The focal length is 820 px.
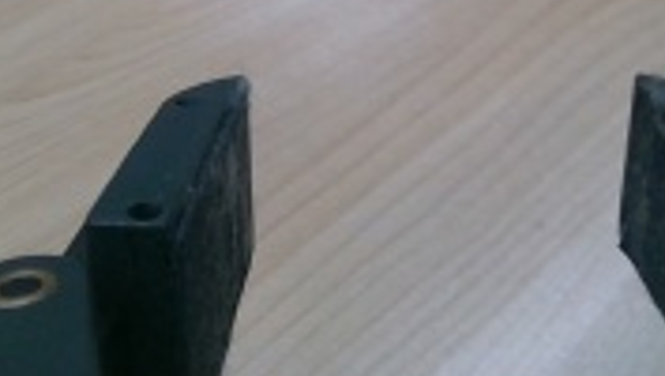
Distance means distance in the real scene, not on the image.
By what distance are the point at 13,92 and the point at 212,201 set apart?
0.793ft

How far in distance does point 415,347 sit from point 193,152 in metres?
0.15

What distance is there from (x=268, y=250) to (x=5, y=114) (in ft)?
0.39

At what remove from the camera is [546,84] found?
0.903 ft

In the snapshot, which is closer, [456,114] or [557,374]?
[557,374]

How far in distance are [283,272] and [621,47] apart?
142 millimetres

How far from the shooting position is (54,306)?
6.8 centimetres

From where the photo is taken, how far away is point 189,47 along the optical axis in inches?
11.99

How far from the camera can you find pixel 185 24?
0.31 m

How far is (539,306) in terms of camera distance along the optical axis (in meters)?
0.23

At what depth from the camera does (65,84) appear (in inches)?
11.84

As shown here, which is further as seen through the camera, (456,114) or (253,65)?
(253,65)

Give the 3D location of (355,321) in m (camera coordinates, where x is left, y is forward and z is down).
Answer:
(-0.006, 0.235, 0.037)

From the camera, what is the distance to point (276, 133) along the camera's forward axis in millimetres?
277

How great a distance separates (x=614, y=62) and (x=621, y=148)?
37 millimetres

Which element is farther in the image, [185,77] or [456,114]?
[185,77]

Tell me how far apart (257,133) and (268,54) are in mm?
37

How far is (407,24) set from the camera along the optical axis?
29.9cm

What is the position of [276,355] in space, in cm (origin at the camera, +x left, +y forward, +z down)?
(1.5, 23.2, 4.5)

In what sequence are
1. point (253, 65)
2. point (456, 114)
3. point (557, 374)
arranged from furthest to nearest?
point (253, 65), point (456, 114), point (557, 374)

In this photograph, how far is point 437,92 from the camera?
27.9cm

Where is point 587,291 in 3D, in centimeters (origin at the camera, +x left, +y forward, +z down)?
(-7.2, 23.2, 2.9)

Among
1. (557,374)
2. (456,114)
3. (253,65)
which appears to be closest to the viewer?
(557,374)
